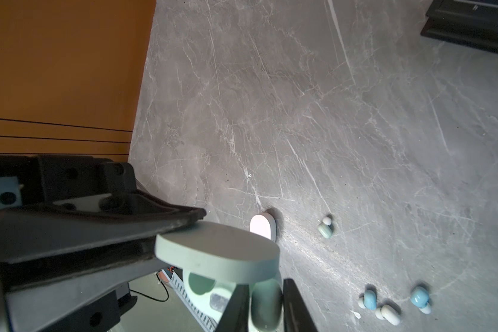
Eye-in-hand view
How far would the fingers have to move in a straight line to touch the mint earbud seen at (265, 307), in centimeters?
0.9 centimeters away.
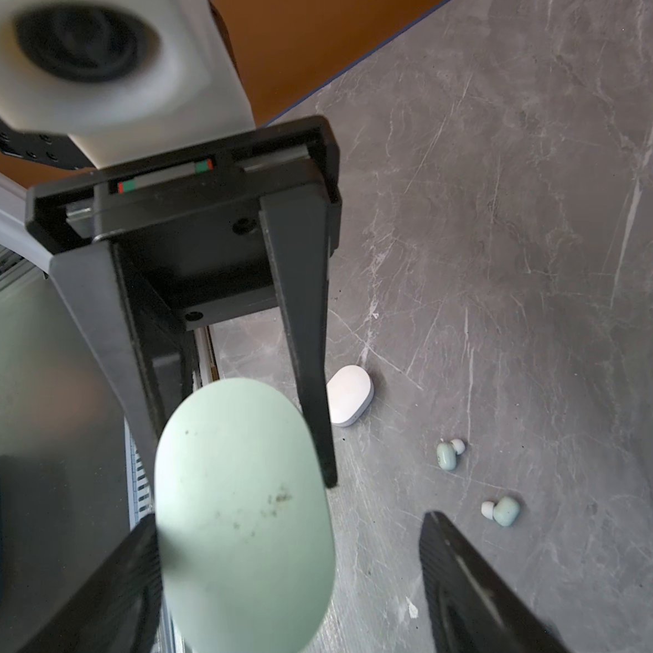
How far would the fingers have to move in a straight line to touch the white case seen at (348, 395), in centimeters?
27.5 centimeters away.
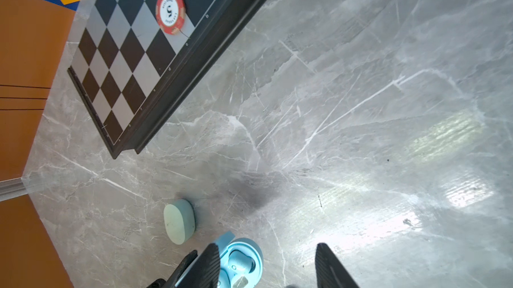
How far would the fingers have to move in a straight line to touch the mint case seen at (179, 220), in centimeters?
22.3 centimeters away.
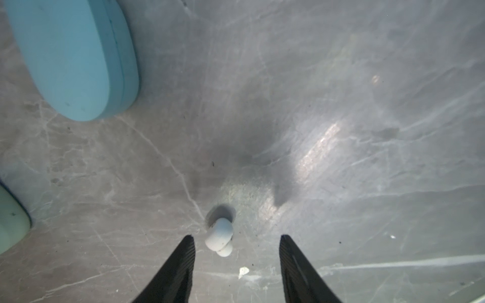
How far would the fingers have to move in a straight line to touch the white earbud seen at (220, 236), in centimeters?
1.7 centimeters away.
